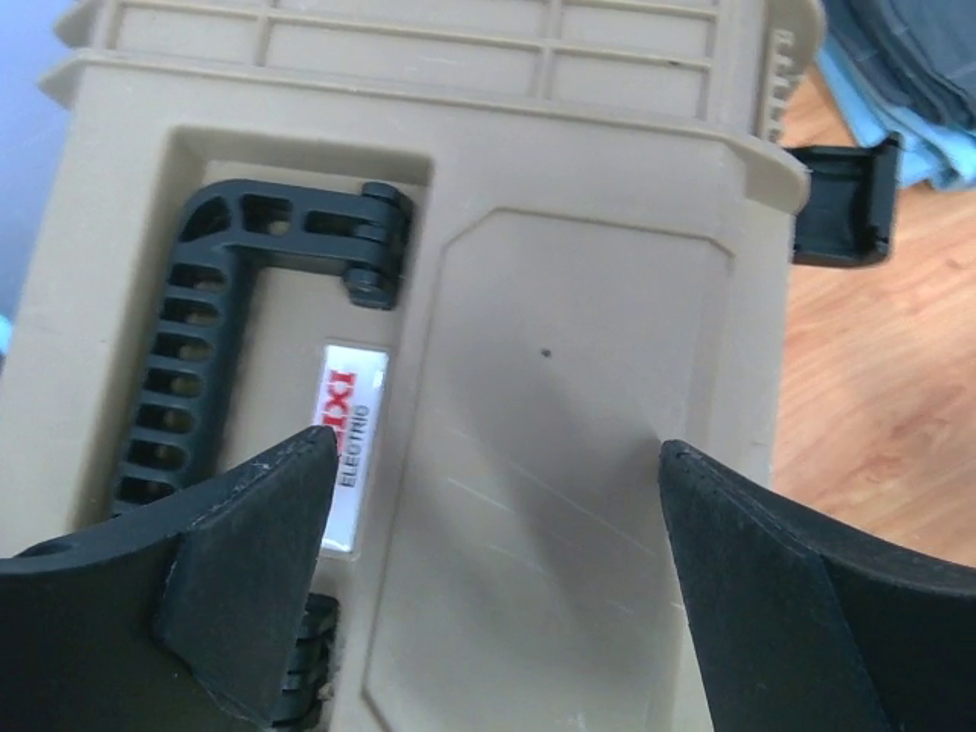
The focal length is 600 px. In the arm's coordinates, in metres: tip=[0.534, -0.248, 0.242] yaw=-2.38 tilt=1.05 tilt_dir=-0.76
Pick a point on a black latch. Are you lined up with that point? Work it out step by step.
Black latch: at (845, 221)
Spot straight below the gripper: (496, 446)
Error right in the image ≈ 0.135 m
Error up in the image ≈ 0.098 m
Image right, in the arm's axes = (cos(yaw), sin(yaw)) = (cos(-2.38), sin(-2.38)) = (-0.724, -0.690)
Image up, in the arm's axes = (-sin(yaw), cos(yaw)) = (0.690, -0.724)
Move = error right × image right + error up × image up = 0.135 × (-0.724, -0.690) + 0.098 × (0.690, -0.724) = (-0.030, -0.164) m
Target = tip + move = (0.534, -0.248) + (-0.030, -0.164) = (0.504, -0.412) m
Length of the move = √((-0.030)² + (-0.164)²) = 0.167 m
Lined up (within 0.02 m)? 0.167 ≥ 0.02, so no
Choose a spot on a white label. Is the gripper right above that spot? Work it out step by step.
White label: at (354, 372)
Spot straight below the gripper: (496, 446)
Error right in the image ≈ -0.044 m
Error up in the image ≈ 0.022 m
Image right, in the arm's axes = (cos(yaw), sin(yaw)) = (cos(-2.38), sin(-2.38)) = (-0.724, -0.690)
Image up, in the arm's axes = (-sin(yaw), cos(yaw)) = (0.690, -0.724)
Move = error right × image right + error up × image up = -0.044 × (-0.724, -0.690) + 0.022 × (0.690, -0.724) = (0.047, 0.014) m
Target = tip + move = (0.534, -0.248) + (0.047, 0.014) = (0.581, -0.234) m
Length of the move = √(0.047² + 0.014²) = 0.049 m
Lined up (within 0.02 m)? 0.049 ≥ 0.02, so no
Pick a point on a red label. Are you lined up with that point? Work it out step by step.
Red label: at (337, 410)
Spot straight below the gripper: (496, 446)
Error right in the image ≈ -0.048 m
Error up in the image ≈ 0.010 m
Image right, in the arm's axes = (cos(yaw), sin(yaw)) = (cos(-2.38), sin(-2.38)) = (-0.724, -0.690)
Image up, in the arm's axes = (-sin(yaw), cos(yaw)) = (0.690, -0.724)
Move = error right × image right + error up × image up = -0.048 × (-0.724, -0.690) + 0.010 × (0.690, -0.724) = (0.042, 0.026) m
Target = tip + move = (0.534, -0.248) + (0.042, 0.026) = (0.576, -0.222) m
Length of the move = √(0.042² + 0.026²) = 0.049 m
Lined up (within 0.02 m)? 0.049 ≥ 0.02, so no
